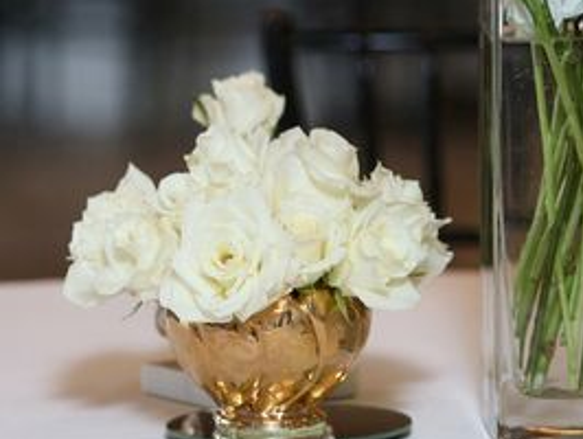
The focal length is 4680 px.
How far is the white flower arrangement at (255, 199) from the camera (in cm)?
267.9
